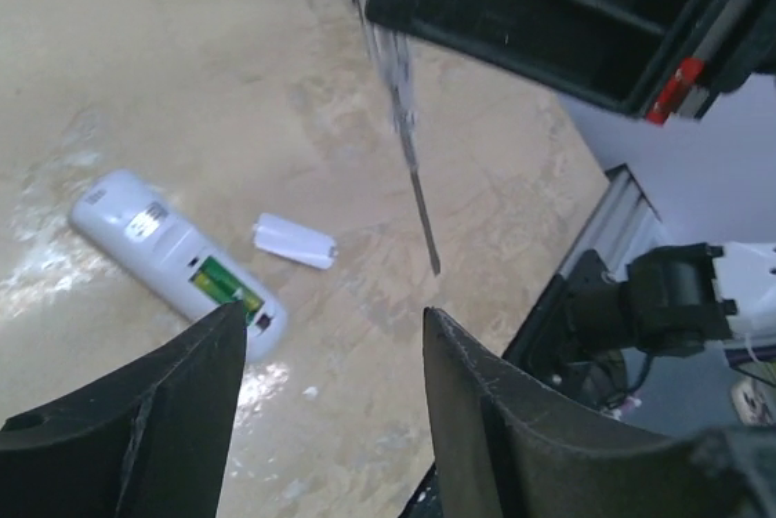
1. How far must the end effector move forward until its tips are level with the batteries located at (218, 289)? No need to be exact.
0.11 meters
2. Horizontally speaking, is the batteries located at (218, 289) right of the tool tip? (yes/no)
no
